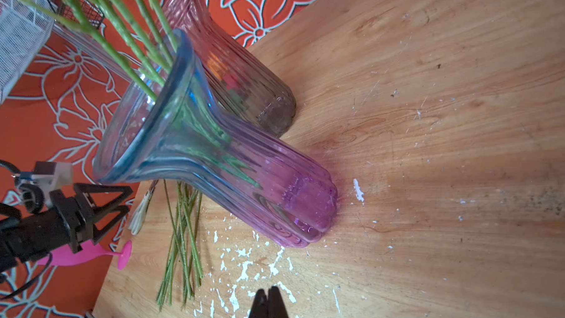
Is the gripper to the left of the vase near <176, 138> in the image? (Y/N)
N

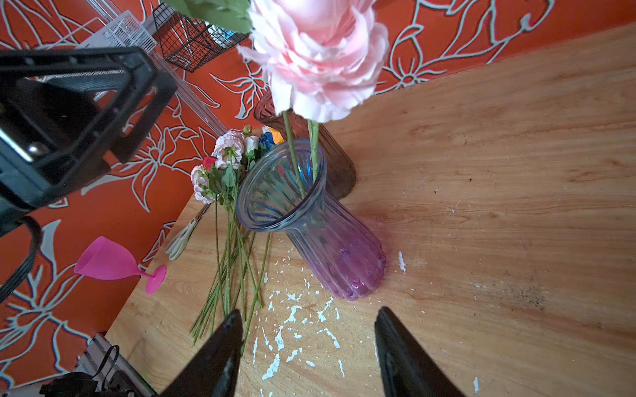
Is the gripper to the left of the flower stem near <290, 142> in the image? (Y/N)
N

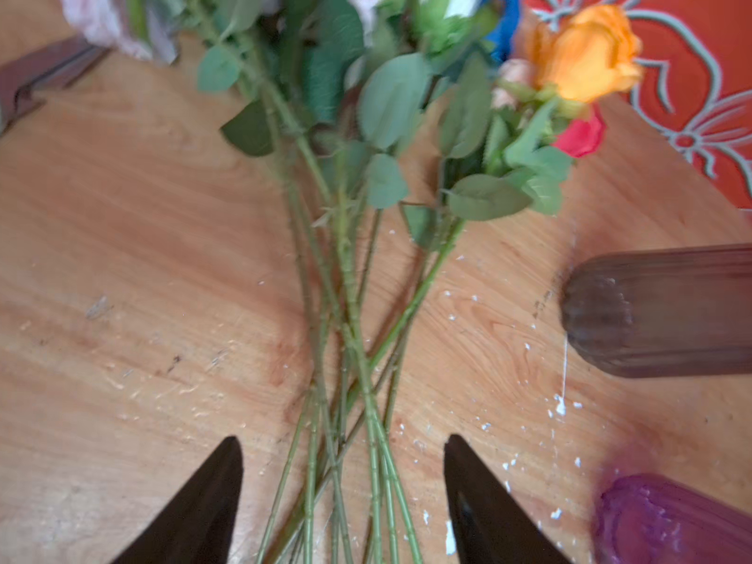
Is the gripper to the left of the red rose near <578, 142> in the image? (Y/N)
Y

